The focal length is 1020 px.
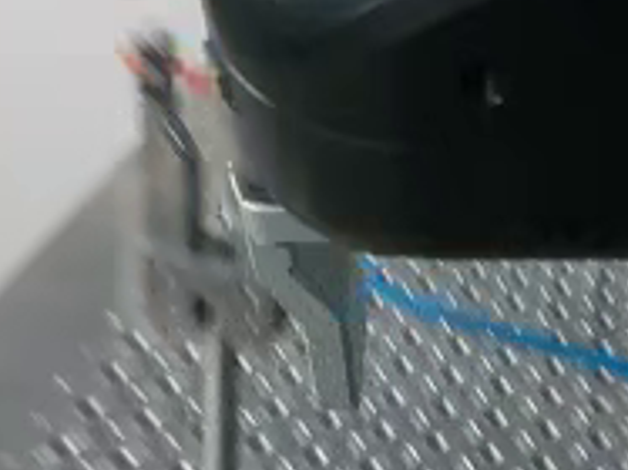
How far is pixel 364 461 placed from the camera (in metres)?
0.35

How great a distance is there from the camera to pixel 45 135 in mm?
1469

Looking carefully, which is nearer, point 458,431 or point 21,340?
point 458,431

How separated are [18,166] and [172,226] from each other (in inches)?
52.60

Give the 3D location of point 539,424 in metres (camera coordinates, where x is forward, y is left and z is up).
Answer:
(0.376, -0.085, -0.072)

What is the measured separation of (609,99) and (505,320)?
35.9 centimetres

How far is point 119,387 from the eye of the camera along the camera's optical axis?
1.253 feet

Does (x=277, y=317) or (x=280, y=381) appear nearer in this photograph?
(x=277, y=317)

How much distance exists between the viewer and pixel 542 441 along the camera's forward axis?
0.37 m

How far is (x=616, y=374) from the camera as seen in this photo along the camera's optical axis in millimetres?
404

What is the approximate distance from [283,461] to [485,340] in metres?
0.11

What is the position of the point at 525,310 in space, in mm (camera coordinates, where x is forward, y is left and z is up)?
(440, -92, -33)

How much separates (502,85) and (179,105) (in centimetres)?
14.4

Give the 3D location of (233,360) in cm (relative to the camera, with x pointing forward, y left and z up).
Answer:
(25.0, 1.9, -3.1)

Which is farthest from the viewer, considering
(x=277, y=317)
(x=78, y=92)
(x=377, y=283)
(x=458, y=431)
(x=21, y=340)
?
(x=78, y=92)

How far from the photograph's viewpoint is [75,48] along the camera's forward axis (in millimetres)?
1382

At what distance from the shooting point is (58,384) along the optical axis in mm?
382

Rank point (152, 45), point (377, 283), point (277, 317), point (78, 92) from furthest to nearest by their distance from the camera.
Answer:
point (78, 92) > point (377, 283) > point (277, 317) > point (152, 45)

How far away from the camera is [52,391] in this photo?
14.92 inches

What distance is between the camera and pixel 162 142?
22.2 centimetres

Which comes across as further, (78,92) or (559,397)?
(78,92)

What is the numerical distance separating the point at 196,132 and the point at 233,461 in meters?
0.09
